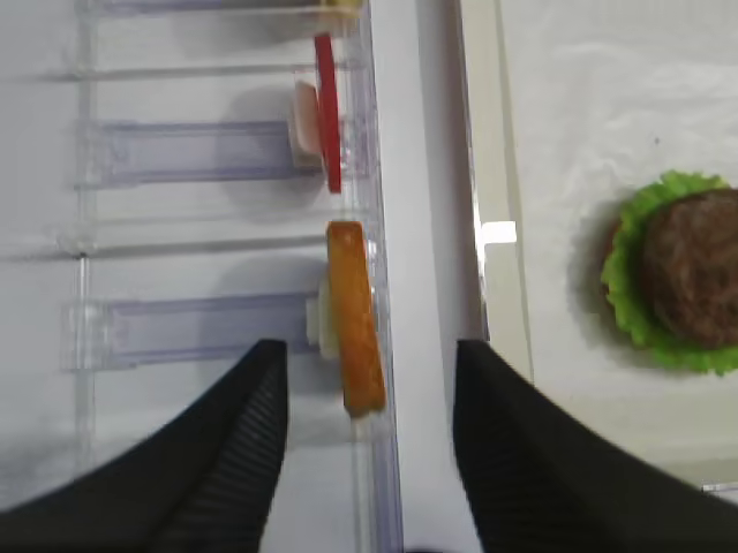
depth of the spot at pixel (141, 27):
36.0 cm
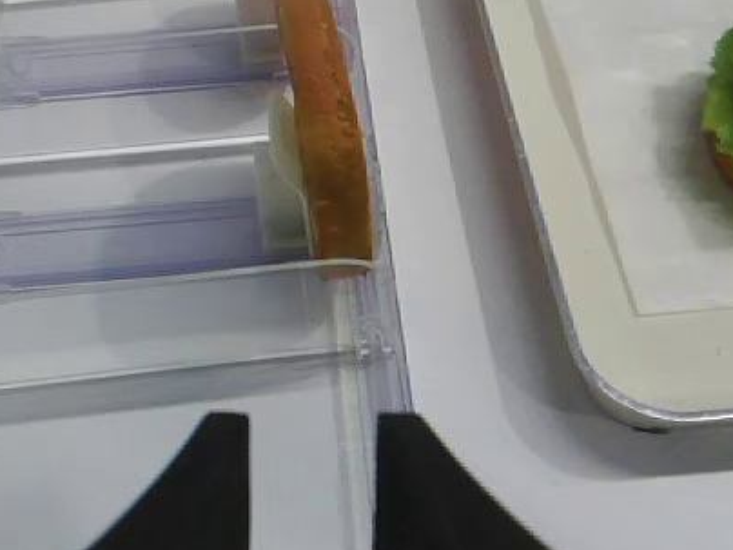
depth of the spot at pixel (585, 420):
30.8 cm
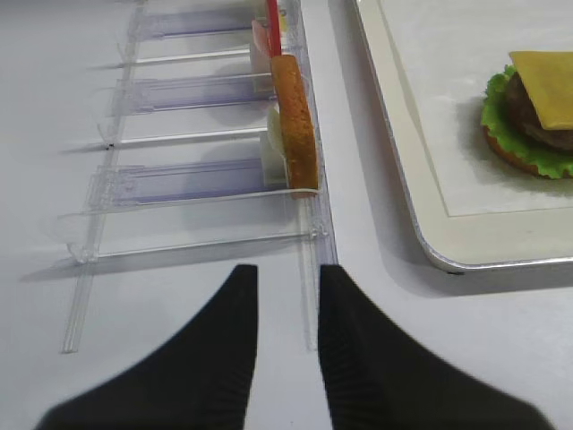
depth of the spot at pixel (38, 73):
44.5 cm
